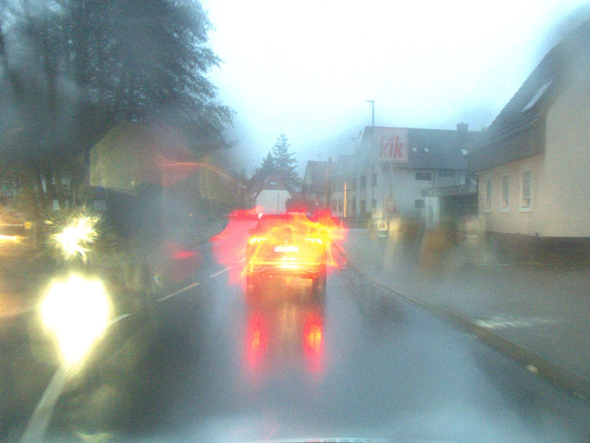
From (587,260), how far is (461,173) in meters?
47.6

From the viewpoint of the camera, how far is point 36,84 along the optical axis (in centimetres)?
2016

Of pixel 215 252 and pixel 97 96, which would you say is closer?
pixel 215 252

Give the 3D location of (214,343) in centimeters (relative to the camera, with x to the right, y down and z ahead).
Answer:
(-99, 143, 737)

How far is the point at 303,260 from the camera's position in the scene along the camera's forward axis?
40.9 ft

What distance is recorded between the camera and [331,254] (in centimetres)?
1253

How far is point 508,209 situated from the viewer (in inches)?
892

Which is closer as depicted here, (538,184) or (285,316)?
(285,316)

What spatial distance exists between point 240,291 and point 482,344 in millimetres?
6144

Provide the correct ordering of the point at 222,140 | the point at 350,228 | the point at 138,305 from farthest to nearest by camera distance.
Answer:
the point at 350,228, the point at 222,140, the point at 138,305

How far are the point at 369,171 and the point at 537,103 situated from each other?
4894 centimetres

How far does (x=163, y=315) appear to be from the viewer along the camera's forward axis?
9369 millimetres

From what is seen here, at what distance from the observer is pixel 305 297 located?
40.5 ft

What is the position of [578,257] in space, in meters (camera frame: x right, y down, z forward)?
(9.02, 1.11, 18.59)

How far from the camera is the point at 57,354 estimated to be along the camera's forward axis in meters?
6.79

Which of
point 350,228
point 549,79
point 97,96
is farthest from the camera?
point 350,228

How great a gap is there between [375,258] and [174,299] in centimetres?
1075

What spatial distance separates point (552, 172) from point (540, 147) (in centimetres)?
87

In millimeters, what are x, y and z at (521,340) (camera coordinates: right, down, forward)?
(2678, 1340, 6926)

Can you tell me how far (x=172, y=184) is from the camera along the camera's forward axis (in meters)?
42.7

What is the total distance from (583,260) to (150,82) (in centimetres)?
1745

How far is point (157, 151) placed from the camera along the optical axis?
2531 centimetres

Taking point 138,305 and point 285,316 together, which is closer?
point 138,305
